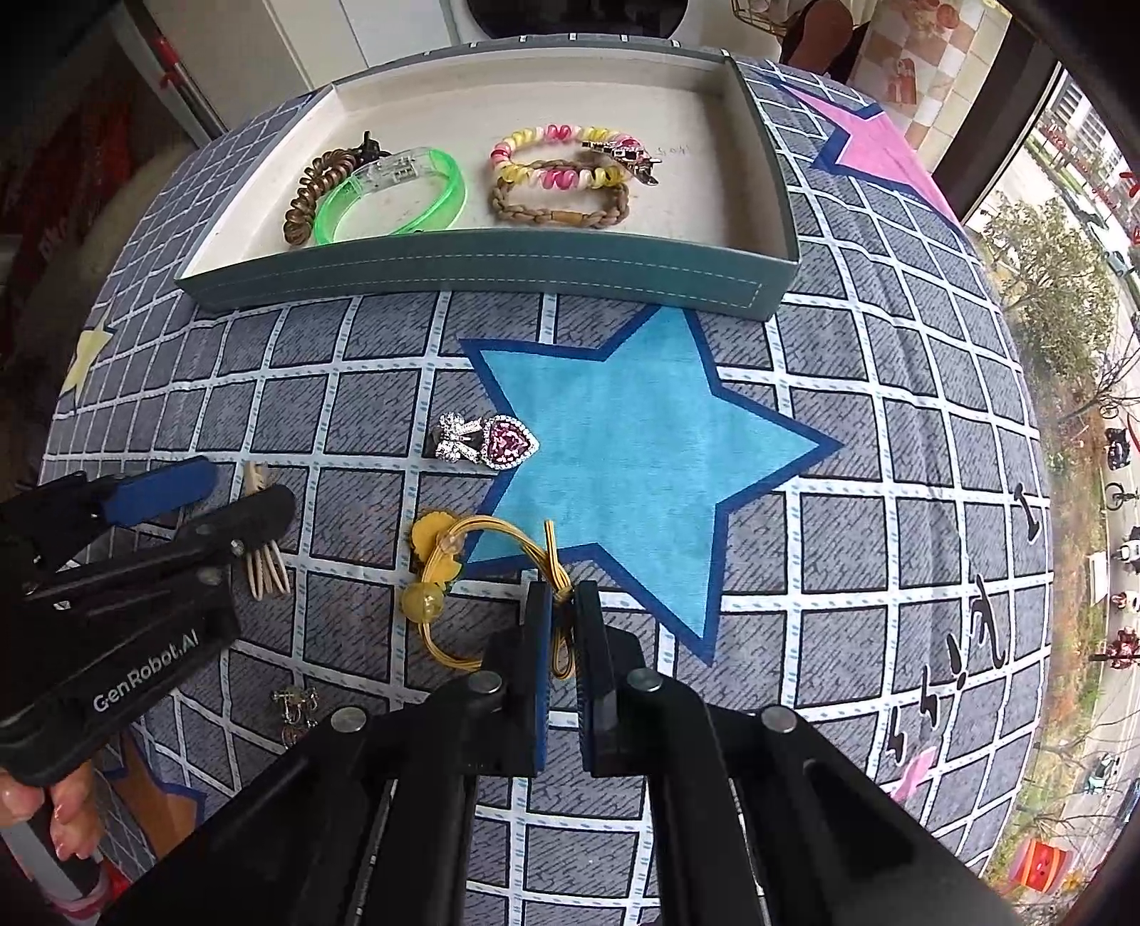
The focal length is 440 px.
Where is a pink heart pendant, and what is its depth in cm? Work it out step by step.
Pixel: (508, 445)
Edges: (483, 423), (522, 462)
Span in pixels = sqrt((522 - 483)^2 + (462 - 423)^2) = 55 px
Real span ≈ 1.6 cm
Distance = focal length * real span / span in pixels = 440 * 1.6 / 55 = 12.8 cm
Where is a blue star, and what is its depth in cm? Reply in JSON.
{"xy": [647, 458], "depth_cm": 12.3}
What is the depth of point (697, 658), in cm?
11.1
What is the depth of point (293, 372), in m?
0.14
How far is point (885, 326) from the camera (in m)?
0.13
